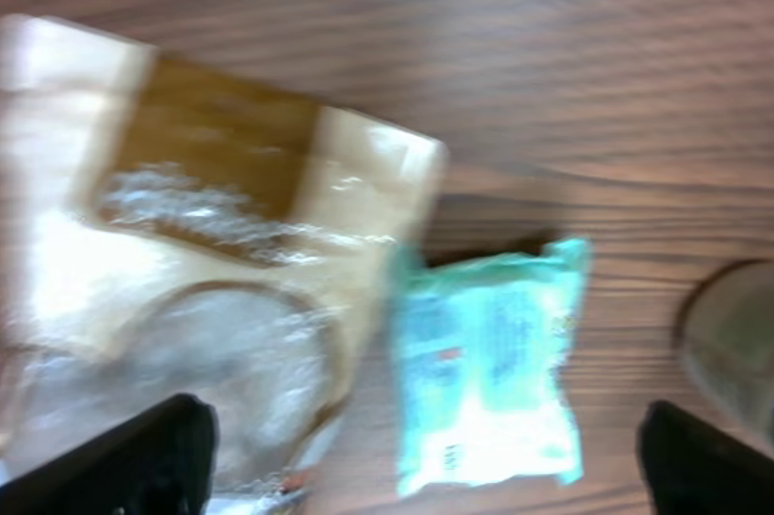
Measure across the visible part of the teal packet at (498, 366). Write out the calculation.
True span ≈ 6.0 cm
Endpoints: (399, 368), (558, 366)
Apparent span = √((558 − 399)² + (368 − 366)²) = 159 px
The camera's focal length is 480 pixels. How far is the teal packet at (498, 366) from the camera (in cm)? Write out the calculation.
Distance = focal length × true span / apparent span = 480 × 6.0 / 159 = 18.1 cm
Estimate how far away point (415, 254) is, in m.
0.19
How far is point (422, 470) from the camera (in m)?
0.21
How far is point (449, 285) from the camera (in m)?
0.17
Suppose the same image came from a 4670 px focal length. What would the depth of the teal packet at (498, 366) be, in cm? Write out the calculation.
Distance = focal length × true span / apparent span = 4670 × 6.0 / 159 = 176.2 cm
